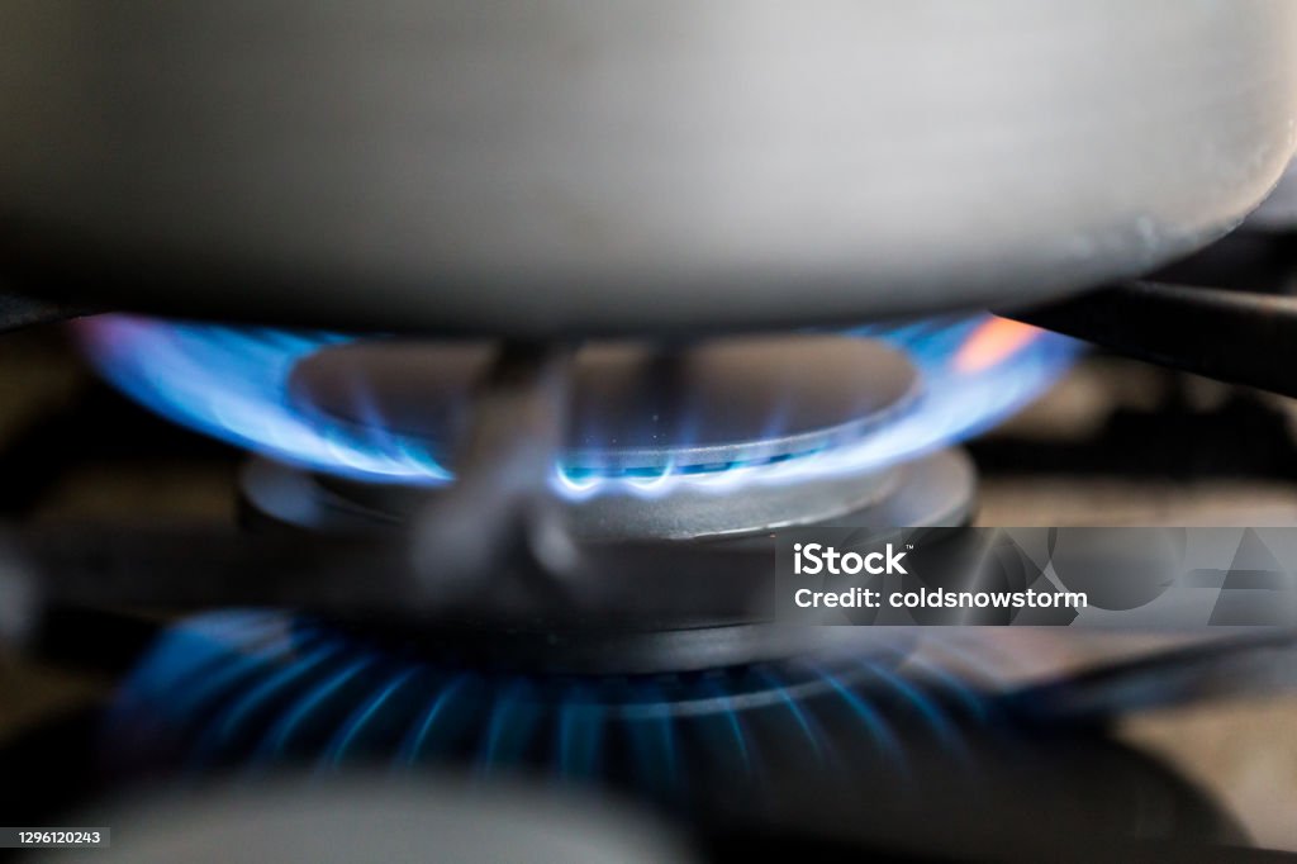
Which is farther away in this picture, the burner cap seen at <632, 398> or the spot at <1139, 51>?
I think the burner cap seen at <632, 398>.
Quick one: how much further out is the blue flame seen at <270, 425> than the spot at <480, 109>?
The blue flame seen at <270, 425> sits 59 mm further back.
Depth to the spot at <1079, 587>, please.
The camera is 211 mm from the spot at <1079, 587>.
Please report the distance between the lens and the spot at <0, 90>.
The depth is 202 mm.
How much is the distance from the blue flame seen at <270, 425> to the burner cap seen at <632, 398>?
Approximately 41 mm.
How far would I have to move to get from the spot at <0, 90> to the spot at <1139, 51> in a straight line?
Estimated: 103 mm.
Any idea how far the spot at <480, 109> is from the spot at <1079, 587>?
roughly 73 mm
